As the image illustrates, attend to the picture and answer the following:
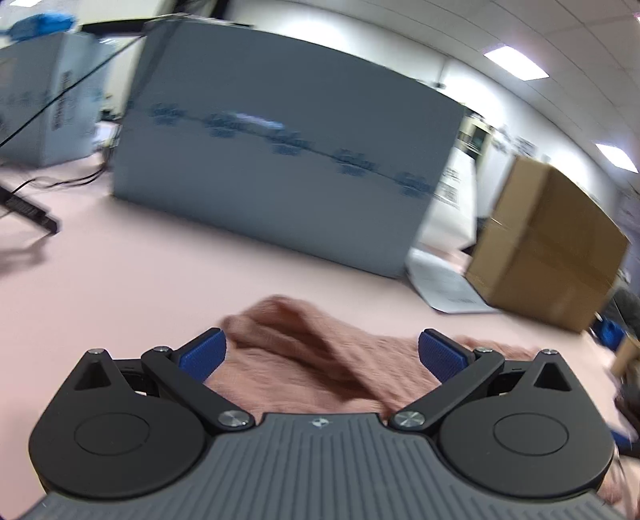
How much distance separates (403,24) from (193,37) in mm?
3763

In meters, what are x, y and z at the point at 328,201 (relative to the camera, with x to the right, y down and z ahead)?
(0.009, -0.083, 0.404)

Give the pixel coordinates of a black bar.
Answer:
[28,208]

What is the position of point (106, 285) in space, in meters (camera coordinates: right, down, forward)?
(-0.199, 0.021, 0.225)

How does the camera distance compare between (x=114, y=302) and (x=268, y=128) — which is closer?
(x=114, y=302)

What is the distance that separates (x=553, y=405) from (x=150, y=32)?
20.73 inches

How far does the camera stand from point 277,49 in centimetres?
31.1

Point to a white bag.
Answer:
(456, 204)

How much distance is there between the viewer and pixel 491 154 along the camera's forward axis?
11.972 ft

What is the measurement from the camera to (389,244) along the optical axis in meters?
0.435

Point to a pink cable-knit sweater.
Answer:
(320, 364)

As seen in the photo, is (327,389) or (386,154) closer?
(327,389)

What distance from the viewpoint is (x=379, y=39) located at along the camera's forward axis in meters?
3.154

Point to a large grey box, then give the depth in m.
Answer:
[279, 180], 0.390 m

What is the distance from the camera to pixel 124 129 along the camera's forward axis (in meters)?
0.343

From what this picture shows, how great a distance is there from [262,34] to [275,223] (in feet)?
0.877

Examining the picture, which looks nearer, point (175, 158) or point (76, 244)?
point (76, 244)

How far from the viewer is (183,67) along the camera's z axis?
0.313 meters

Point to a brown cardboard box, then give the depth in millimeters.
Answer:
(548,248), 456 millimeters

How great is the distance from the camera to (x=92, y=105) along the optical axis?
46.2 cm

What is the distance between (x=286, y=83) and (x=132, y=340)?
0.336 metres

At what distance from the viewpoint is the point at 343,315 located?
0.327 metres
